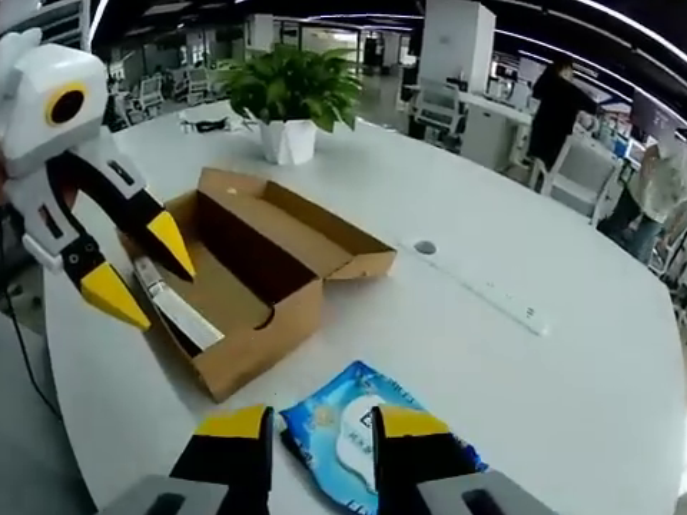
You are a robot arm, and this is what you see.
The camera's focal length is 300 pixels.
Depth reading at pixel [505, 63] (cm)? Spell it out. four hundred thirty-seven centimetres
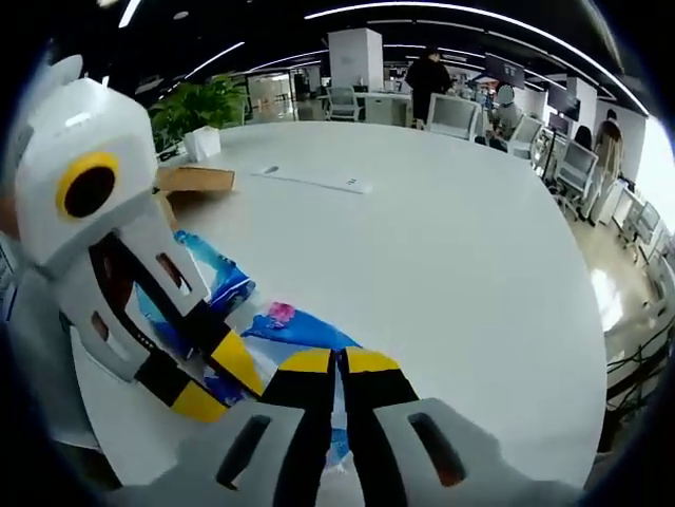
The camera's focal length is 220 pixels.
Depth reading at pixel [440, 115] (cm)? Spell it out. one hundred fifty-three centimetres
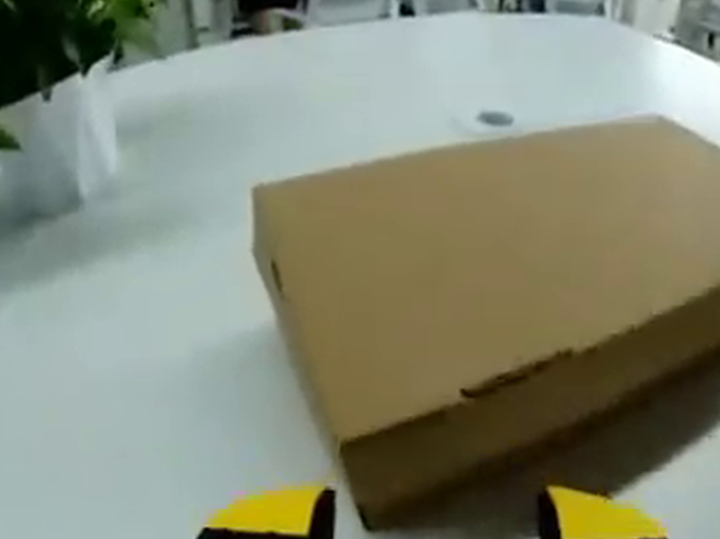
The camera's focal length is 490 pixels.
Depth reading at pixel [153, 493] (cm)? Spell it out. twenty-two centimetres
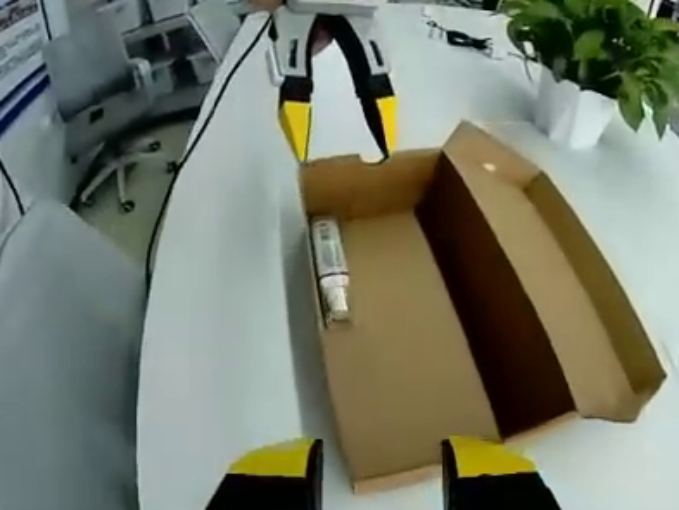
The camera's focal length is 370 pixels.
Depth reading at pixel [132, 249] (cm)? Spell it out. one hundred forty-six centimetres
